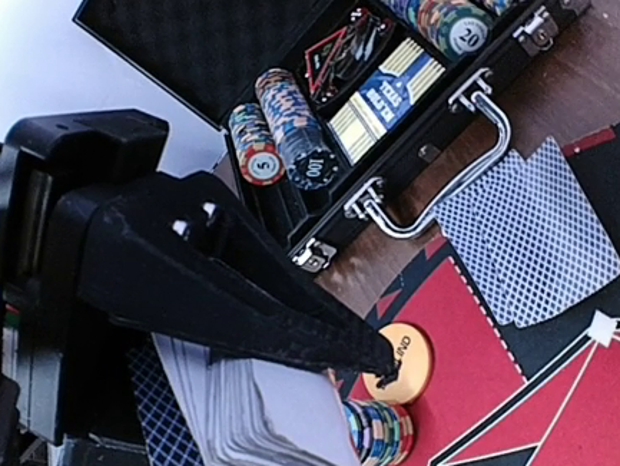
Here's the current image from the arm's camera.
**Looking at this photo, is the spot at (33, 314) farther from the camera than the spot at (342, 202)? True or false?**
False.

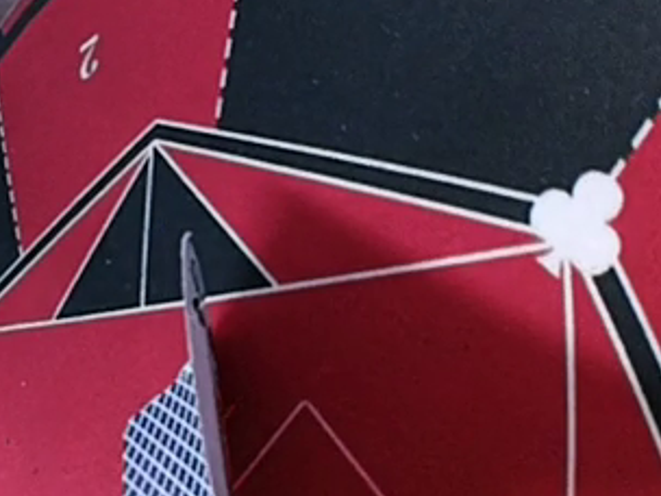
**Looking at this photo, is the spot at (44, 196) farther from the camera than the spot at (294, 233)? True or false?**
True.

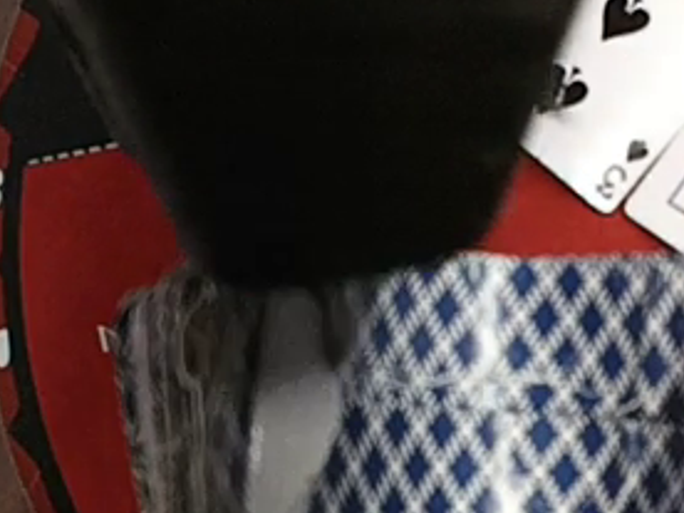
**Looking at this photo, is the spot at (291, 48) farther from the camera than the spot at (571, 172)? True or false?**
False.

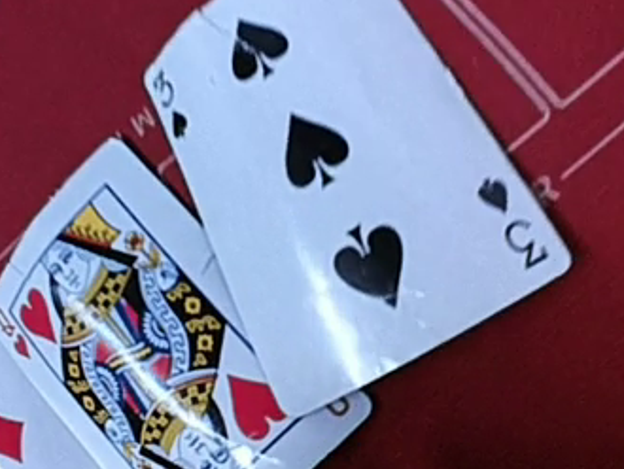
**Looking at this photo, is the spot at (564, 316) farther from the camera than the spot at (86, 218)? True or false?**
False.

